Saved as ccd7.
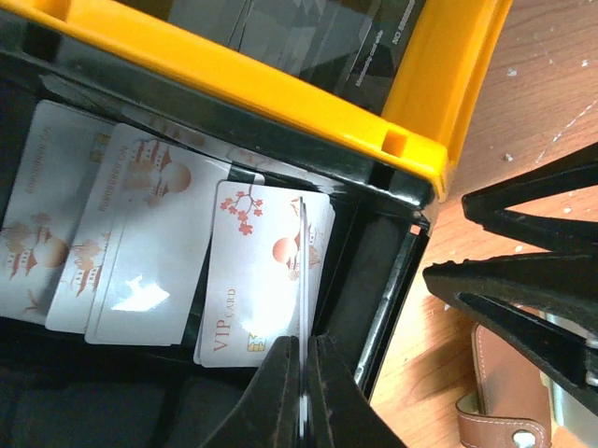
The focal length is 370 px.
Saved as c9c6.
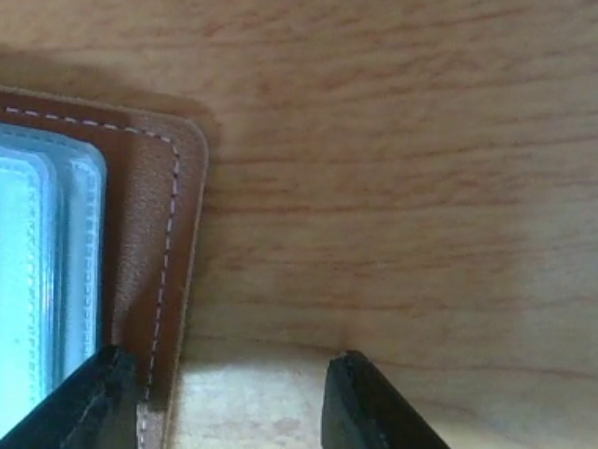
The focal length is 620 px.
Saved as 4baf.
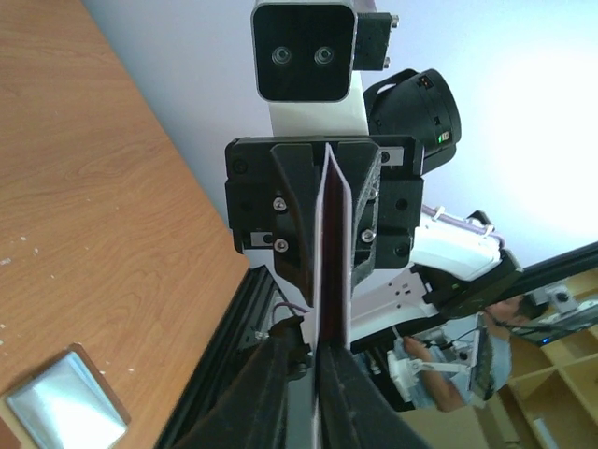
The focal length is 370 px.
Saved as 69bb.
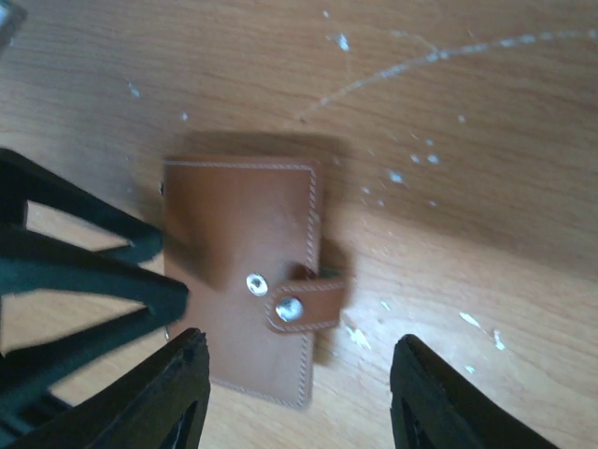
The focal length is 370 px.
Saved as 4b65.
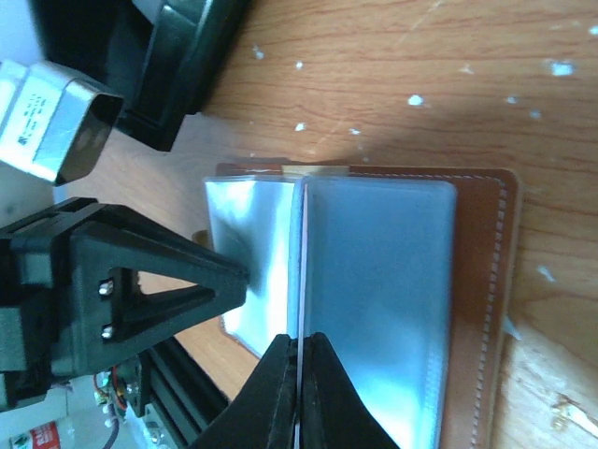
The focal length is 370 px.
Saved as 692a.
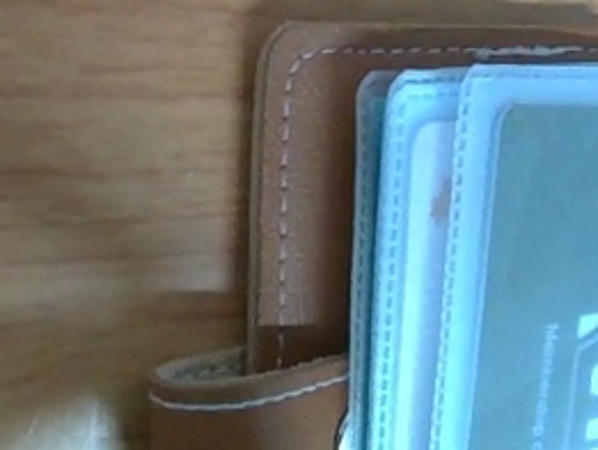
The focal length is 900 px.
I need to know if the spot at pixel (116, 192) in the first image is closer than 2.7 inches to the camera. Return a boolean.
false
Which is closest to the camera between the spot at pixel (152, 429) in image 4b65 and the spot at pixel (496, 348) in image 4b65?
the spot at pixel (496, 348) in image 4b65
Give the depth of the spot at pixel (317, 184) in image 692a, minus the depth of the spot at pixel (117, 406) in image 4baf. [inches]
-11.1 inches
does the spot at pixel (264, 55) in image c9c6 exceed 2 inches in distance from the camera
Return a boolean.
true
